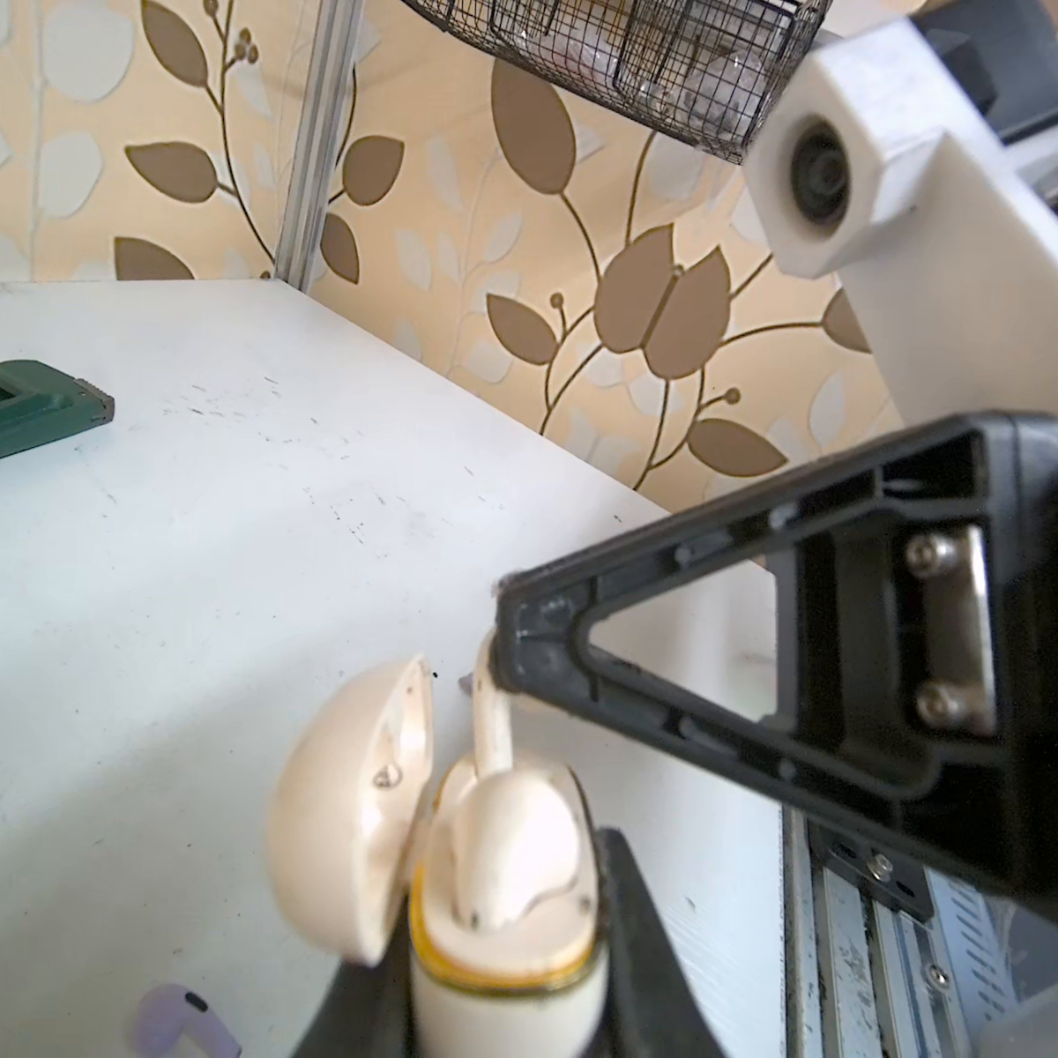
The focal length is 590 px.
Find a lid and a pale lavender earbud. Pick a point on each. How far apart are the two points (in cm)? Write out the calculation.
Lid: at (326, 821), depth ≈ 6.5 cm
Pale lavender earbud: at (173, 1016), depth ≈ 18.1 cm
Offset in the image plane ≈ 13.8 cm
Depth offset = 18.1 - 6.5 = 11.6 cm
Distance = √(offset in the image plane² + depth offset²) = √(13.8² + 11.6²) = 18.0 cm
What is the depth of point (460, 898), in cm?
6.3
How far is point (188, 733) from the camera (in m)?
0.257
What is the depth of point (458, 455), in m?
0.568
